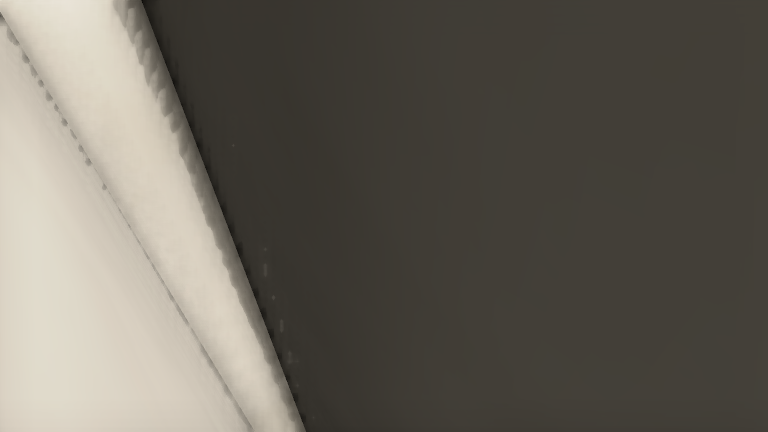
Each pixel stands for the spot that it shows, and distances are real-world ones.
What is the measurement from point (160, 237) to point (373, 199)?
0.446m

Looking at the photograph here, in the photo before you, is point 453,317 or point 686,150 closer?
point 686,150

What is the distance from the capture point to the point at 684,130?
91 mm

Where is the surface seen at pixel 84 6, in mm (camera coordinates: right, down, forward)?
(-246, -172, 394)

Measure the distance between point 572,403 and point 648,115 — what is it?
0.363 ft

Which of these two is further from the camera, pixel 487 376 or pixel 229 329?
pixel 229 329

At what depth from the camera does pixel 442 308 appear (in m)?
0.214

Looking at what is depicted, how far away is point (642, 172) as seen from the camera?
0.334 feet

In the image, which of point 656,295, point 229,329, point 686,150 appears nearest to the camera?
point 686,150

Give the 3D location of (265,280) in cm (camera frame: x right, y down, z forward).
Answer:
(-14.6, 7.9, 59.0)

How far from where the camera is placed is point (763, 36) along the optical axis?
74mm

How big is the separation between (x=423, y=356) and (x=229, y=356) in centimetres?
63.7

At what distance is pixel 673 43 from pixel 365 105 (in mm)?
116

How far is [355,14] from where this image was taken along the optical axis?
161 millimetres

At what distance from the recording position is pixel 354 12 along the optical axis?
6.34 inches

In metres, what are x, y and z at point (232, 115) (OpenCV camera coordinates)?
(-0.111, -0.074, 0.351)

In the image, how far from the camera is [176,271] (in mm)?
625

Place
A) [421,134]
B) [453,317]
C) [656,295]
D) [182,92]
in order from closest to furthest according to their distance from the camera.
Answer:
1. [656,295]
2. [421,134]
3. [453,317]
4. [182,92]

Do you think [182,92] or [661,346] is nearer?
[661,346]

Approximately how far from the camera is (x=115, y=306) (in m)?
0.088

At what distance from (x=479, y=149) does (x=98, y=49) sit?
41.2 centimetres

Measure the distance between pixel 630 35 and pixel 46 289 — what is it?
10.0cm

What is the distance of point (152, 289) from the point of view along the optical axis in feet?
0.803
